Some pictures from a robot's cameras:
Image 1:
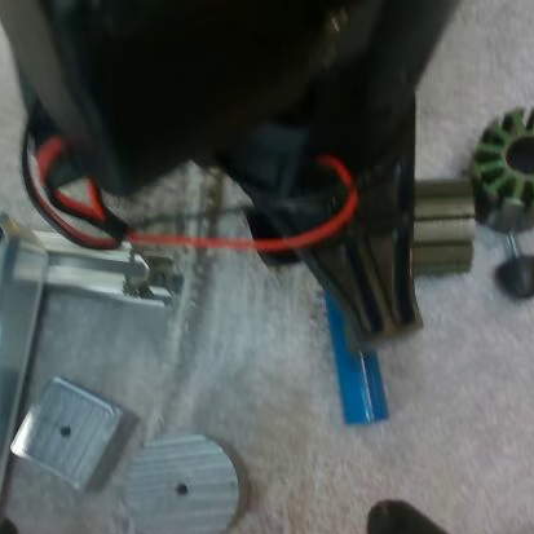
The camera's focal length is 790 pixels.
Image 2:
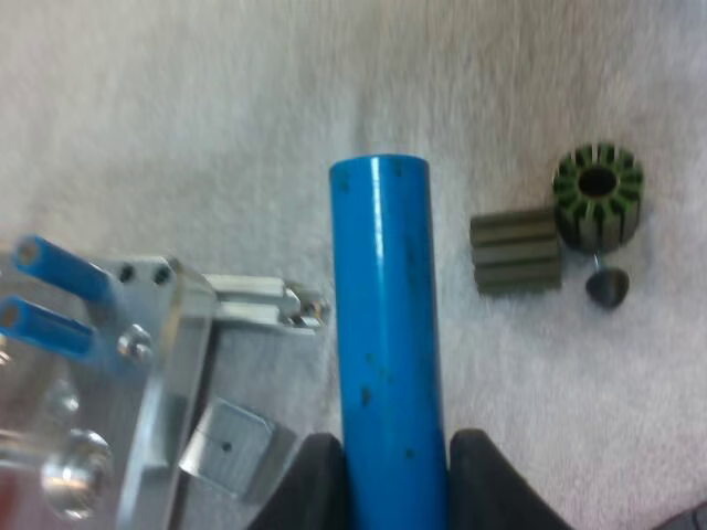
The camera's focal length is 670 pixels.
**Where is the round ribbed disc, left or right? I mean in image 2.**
right

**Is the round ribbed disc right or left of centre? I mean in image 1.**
left

